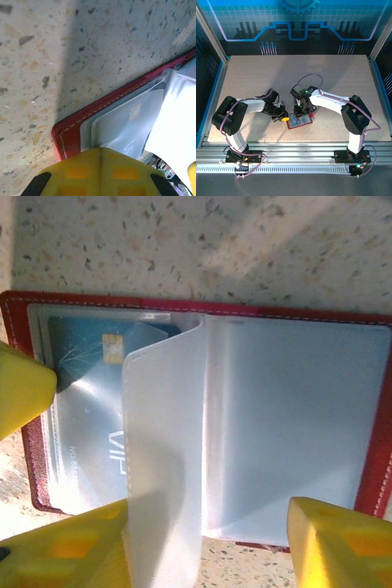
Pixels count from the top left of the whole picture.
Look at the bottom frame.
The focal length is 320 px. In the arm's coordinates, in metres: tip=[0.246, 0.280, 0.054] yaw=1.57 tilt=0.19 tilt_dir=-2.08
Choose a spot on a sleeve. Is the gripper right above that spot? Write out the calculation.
Sleeve: pixel (166, 441)
Where the gripper would land: (230, 451)
Error right in the image ≈ -0.015 m
Error up in the image ≈ 0.021 m
Image right, in the arm's axes = (cos(yaw), sin(yaw)) = (cos(1.57), sin(1.57)) = (0.001, 1.000)
Image up, in the arm's axes = (-sin(yaw), cos(yaw)) = (-1.000, 0.001)
Move = error right × image right + error up × image up = -0.015 × (0.001, 1.000) + 0.021 × (-1.000, 0.001) = (-0.021, -0.015) m
Target = tip + move = (0.246, 0.280) + (-0.021, -0.015) = (0.225, 0.265) m
Distance to move = √((-0.021)² + (-0.015)²) = 0.026 m
Lined up (within 0.02 m)? 0.026 ≥ 0.02, so no
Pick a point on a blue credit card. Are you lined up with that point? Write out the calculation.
Blue credit card: pixel (85, 371)
Where the gripper would land: (230, 451)
Error right in the image ≈ -0.057 m
Error up in the image ≈ 0.031 m
Image right, in the arm's axes = (cos(yaw), sin(yaw)) = (cos(1.57), sin(1.57)) = (0.001, 1.000)
Image up, in the arm's axes = (-sin(yaw), cos(yaw)) = (-1.000, 0.001)
Move = error right × image right + error up × image up = -0.057 × (0.001, 1.000) + 0.031 × (-1.000, 0.001) = (-0.031, -0.057) m
Target = tip + move = (0.246, 0.280) + (-0.031, -0.057) = (0.215, 0.223) m
Distance to move = √((-0.031)² + (-0.057)²) = 0.065 m
Lined up (within 0.02 m)? 0.065 ≥ 0.02, so no
